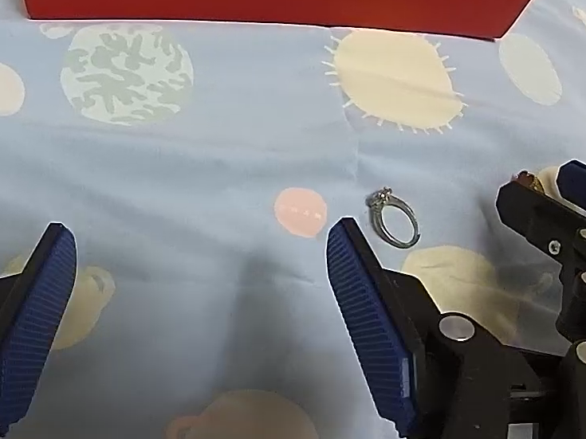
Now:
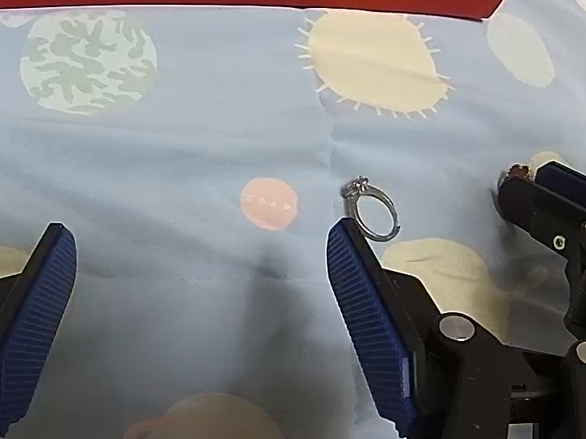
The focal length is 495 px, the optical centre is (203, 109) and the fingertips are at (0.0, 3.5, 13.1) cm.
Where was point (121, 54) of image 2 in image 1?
[159, 68]
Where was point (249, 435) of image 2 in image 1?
[284, 429]
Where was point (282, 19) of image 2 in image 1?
[309, 37]
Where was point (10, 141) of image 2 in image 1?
[53, 150]
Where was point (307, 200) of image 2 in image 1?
[335, 209]
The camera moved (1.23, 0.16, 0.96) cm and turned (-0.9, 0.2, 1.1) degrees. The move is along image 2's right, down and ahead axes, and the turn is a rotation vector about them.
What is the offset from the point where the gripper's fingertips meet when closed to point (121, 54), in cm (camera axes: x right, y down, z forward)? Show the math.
In image 1: (159, 68)
Lens distortion: small
With the camera's turn undone = (159, 68) rotated by (0.9, -0.2, -1.1) degrees = (156, 61)
Parallax in x = 156 - 121 = 35 px
Pixels from centre = 156 - 203 = -47 px
Depth = (focal length * move right - pixels from centre * move ahead) / parallax = (495 * 1.23 - (-47) * 0.96) / 35 = (608.85 - (-45.12)) / 35 = 653.97 / 35 = 18.7 cm
Right of the camera = (x - centre x) * depth / focal length = (121 - 203) * 18.7 / 495 = -3.1 cm
Down from the camera = (y - centre y) * depth / focal length = (54 - 109) * 18.7 / 495 = -2.1 cm
From the fingertips = (right, down, depth) - fingertips = (-3.1, -2.1, 18.7) - (0.0, 3.5, 13.1) = (-3.1, -5.6, 5.6) cm
If I closed now, would that point be between the fingertips? no
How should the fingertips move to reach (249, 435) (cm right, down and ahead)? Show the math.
In image 1: (284, 429)
Lens distortion: too large to triangulate
Estimated depth ≈ 11.9 cm
Right of the camera ≈ 1.3 cm
Down from the camera ≈ 9.3 cm
From the fingertips = (right, down, depth) - fingertips = (1.3, 9.3, 11.9) - (0.0, 3.5, 13.1) = (1.3, 5.8, -1.2) cm
If I closed now, would that point be between the fingertips? no
